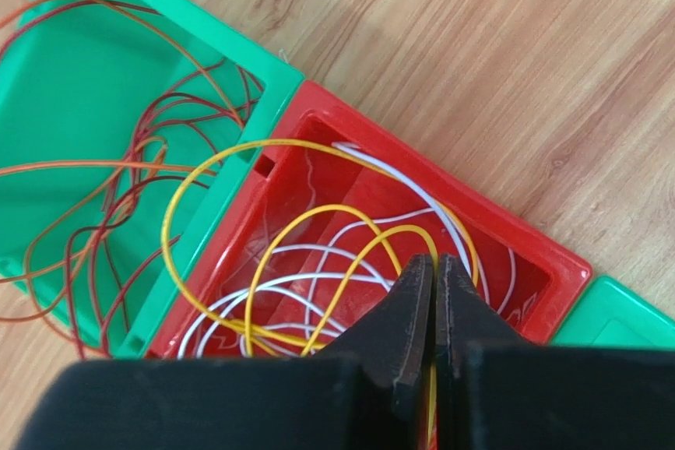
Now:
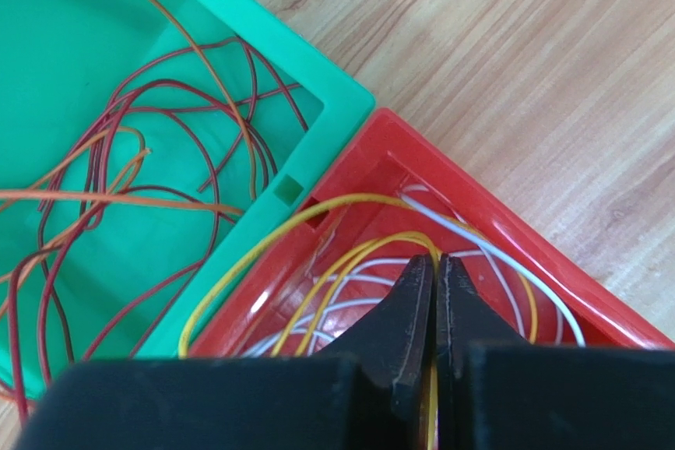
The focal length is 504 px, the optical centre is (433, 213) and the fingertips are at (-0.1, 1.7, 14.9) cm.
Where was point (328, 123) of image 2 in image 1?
[267, 100]
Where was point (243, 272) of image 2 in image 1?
[216, 226]
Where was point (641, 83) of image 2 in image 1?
[565, 46]
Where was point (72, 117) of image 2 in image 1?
[117, 134]
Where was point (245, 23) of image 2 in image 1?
[221, 42]
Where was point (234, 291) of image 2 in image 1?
[210, 241]
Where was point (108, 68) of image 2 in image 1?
[141, 94]
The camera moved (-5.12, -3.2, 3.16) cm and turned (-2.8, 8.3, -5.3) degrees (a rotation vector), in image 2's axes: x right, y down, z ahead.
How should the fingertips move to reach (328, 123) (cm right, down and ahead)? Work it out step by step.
In image 1: (267, 100)
Lens distortion: small
Without the rotation = (267, 100) rotated by (2.8, -8.3, 5.3) degrees = (192, 47)
Parallax in x = 192 - 328 = -136 px
Pixels from centre = 192 - 433 = -241 px
Depth = (focal length * move right - pixels from centre * move ahead) / parallax = (504 * (-5.12) - (-241) * 3.16) / (-136) = (-2580.48 - (-761.56)) / (-136) = -1818.92 / (-136) = 13.4 cm
Right of the camera = (x - centre x) * depth / focal length = (328 - 433) * 13.4 / 504 = -2.8 cm
Down from the camera = (y - centre y) * depth / focal length = (123 - 213) * 13.4 / 504 = -2.4 cm
From the fingertips = (right, down, depth) - fingertips = (-2.8, -2.4, 13.4) - (-0.1, 1.7, 14.9) = (-2.7, -4.1, -1.5) cm
If I closed now, would that point be between the fingertips? no
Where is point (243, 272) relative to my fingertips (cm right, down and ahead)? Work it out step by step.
In image 1: (216, 226)
Lens distortion: small
Without the rotation = (216, 226) rotated by (2.8, -8.3, 5.3) degrees = (124, 176)
Parallax in x = 124 - 243 = -119 px
Pixels from centre = 124 - 433 = -309 px
Depth = (focal length * move right - pixels from centre * move ahead) / parallax = (504 * (-5.12) - (-309) * 3.16) / (-119) = (-2580.48 - (-976.44)) / (-119) = -1604.04 / (-119) = 13.5 cm
Right of the camera = (x - centre x) * depth / focal length = (243 - 433) * 13.5 / 504 = -5.1 cm
Down from the camera = (y - centre y) * depth / focal length = (272 - 213) * 13.5 / 504 = 1.6 cm
From the fingertips = (right, down, depth) - fingertips = (-5.1, 1.6, 13.5) - (-0.1, 1.7, 14.9) = (-5.0, -0.1, -1.4) cm
If I closed now, would that point be between the fingertips? maybe
